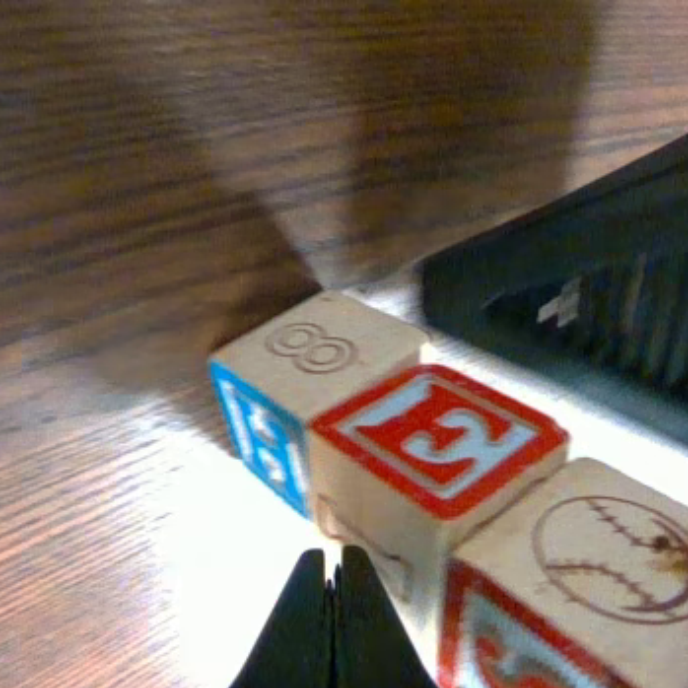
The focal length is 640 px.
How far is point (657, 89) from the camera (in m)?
0.204
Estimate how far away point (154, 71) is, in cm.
9.9
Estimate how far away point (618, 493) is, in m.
0.088
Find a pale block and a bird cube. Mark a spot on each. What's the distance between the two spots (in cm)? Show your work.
Pale block: at (430, 450), depth ≈ 9.3 cm
Bird cube: at (606, 588), depth ≈ 7.6 cm
Gap in the image plane ≈ 2.3 cm
Depth gap = 9.3 − 7.6 = 1.7 cm
Total distance = √(gap in the image plane² + depth gap²) = √(2.3² + 1.7²) = 2.9 cm
